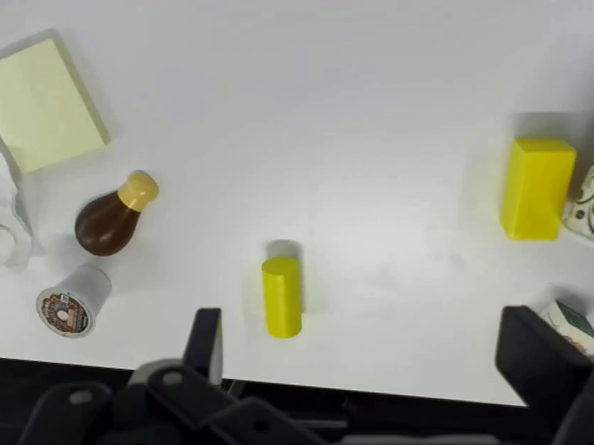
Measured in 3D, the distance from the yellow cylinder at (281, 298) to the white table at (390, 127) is 15 cm.
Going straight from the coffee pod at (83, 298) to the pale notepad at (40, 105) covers 14 cm.
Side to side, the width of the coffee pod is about 6 cm.
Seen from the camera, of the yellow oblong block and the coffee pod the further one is the coffee pod.
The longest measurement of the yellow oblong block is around 6 cm.
